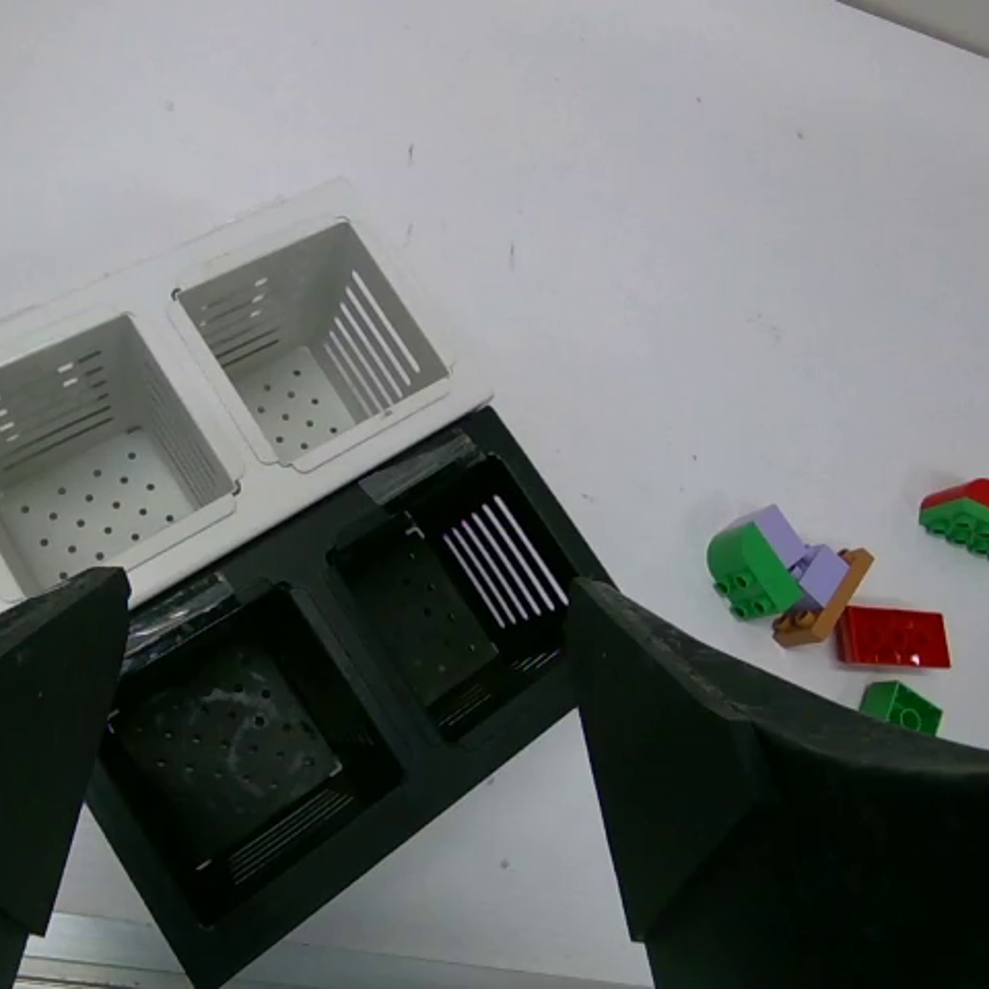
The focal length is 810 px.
Of the green lego at (753, 577) and the white two-compartment box at (314, 334), which object has the smaller physical size?
the green lego

The green lego at (753, 577) stays where it is. Does the white two-compartment box at (314, 334) need to be moved left or right to reach it?
right

Imagine someone sliding the white two-compartment box at (314, 334) over to the brown lego at (798, 627). Right or left, in the image?
right

To reach the white two-compartment box at (314, 334) in this image, which way should the green lego at (753, 577) go vertically?
up

